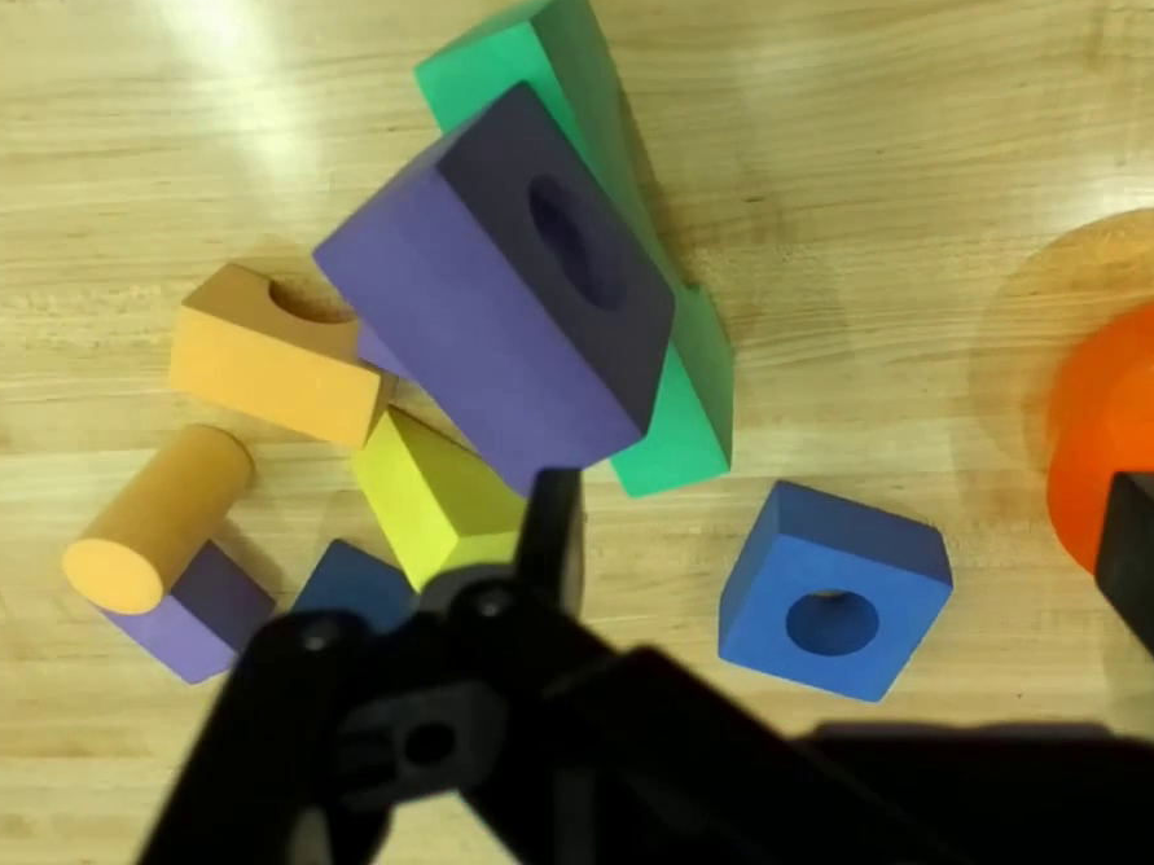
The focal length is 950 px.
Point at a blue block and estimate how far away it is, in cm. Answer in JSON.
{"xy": [842, 567], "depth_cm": 37.9}
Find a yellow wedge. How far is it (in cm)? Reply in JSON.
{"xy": [435, 490], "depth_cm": 38.1}
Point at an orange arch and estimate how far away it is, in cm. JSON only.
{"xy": [273, 380], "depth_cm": 35.2}
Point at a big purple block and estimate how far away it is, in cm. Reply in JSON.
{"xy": [479, 321], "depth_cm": 20.0}
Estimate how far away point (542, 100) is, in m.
0.253
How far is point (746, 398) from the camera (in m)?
0.385
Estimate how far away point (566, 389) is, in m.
0.207
